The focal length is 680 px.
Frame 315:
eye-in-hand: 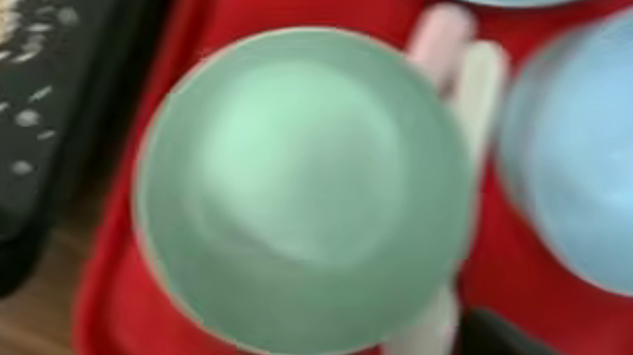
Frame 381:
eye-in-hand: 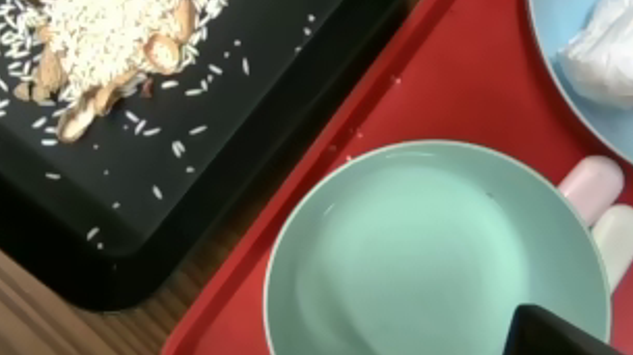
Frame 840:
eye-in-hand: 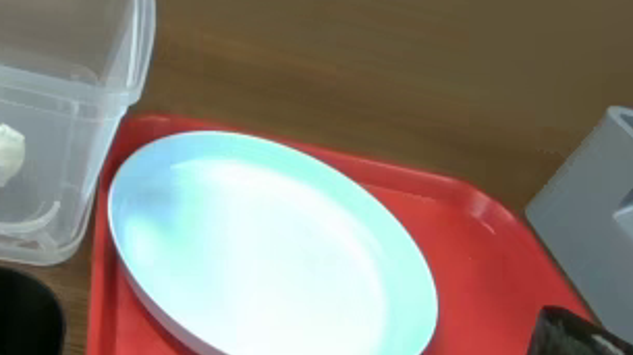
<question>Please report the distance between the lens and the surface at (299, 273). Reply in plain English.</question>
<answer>Approximately 38.2 centimeters.</answer>
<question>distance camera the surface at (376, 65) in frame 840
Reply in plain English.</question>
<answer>Close to 65.1 centimeters.</answer>
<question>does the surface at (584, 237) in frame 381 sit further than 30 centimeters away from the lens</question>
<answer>No.</answer>
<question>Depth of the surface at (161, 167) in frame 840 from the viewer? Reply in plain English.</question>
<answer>About 39.3 centimeters.</answer>
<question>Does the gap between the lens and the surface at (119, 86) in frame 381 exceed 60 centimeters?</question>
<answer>No.</answer>
